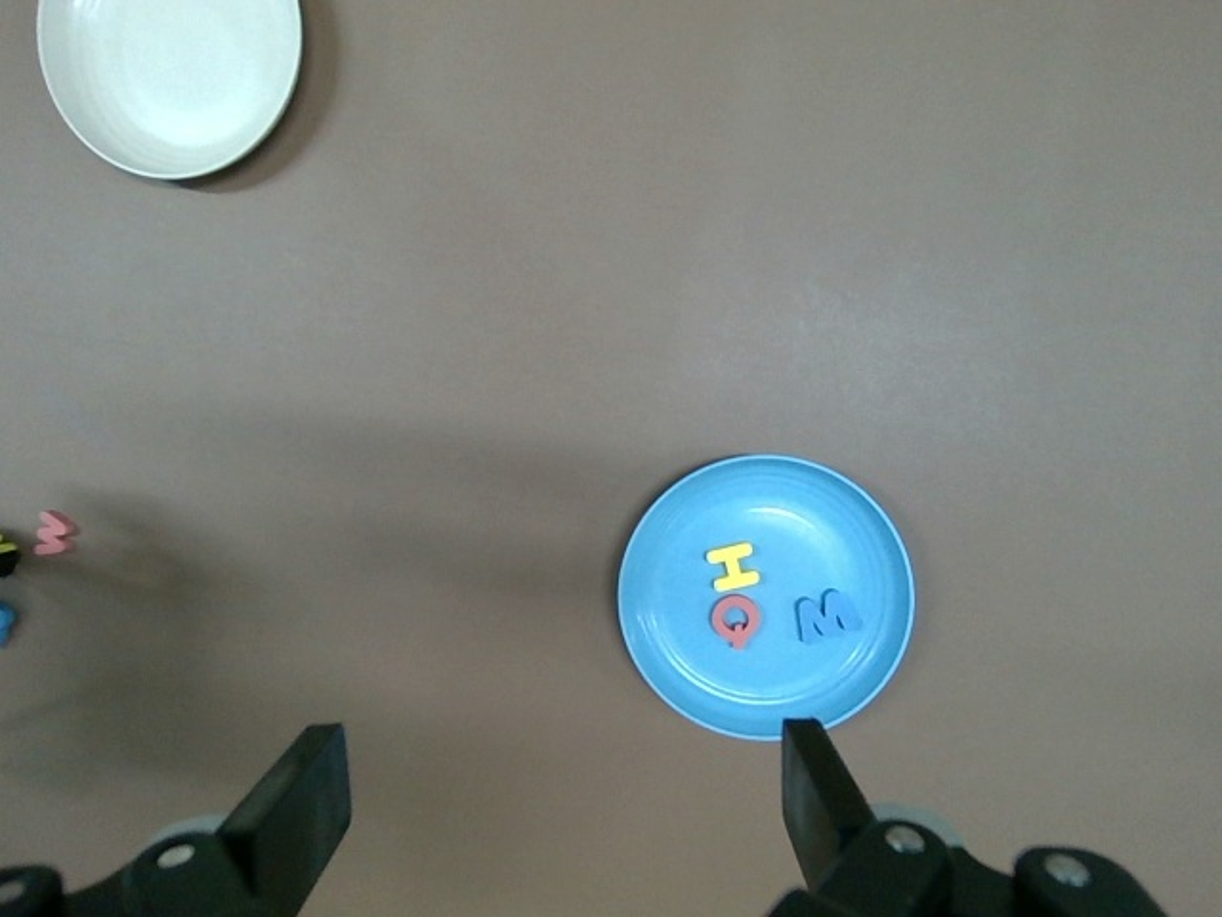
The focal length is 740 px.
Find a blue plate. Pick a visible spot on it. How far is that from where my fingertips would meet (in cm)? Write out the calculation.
Where the fingertips would meet: at (566, 730), depth ≈ 16.4 cm
Blue plate: at (770, 597), depth ≈ 51.7 cm
Forward = object depth - fingertip depth = 51.7 - 16.4 = 35.3 cm
Right of the fingertips ≈ 11.9 cm
Down from the fingertips ≈ 3.5 cm
Total distance = √(forward² + right² + down²) = √(35.3² + 11.9² + 3.5²) = 37.4 cm
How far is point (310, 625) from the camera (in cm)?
56.7
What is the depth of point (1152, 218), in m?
0.473
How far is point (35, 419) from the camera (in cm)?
58.0
